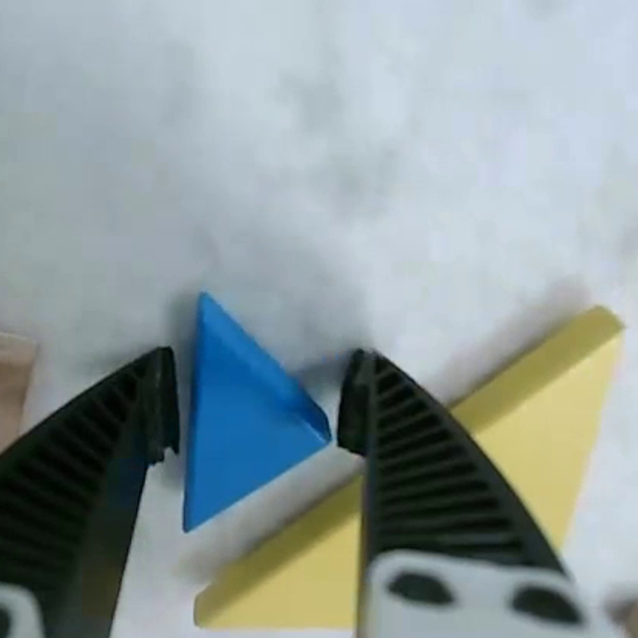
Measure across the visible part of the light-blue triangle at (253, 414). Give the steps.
Physical size ~ 2.4 cm
Edges: (188, 412), (328, 418)
Size in pixels = sqrt((328 - 188)**2 + (418 - 412)**2) = 140 px
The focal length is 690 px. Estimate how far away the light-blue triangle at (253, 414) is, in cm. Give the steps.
Distance from the camera = focal length * physical size / size in pixels = 690 * 2.4 / 140 = 11.8 cm
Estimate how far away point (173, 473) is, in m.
0.13
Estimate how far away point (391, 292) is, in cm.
11.2
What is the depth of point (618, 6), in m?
0.09
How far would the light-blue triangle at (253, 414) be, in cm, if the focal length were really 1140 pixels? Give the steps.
Distance from the camera = focal length * physical size / size in pixels = 1140 * 2.4 / 140 = 19.5 cm
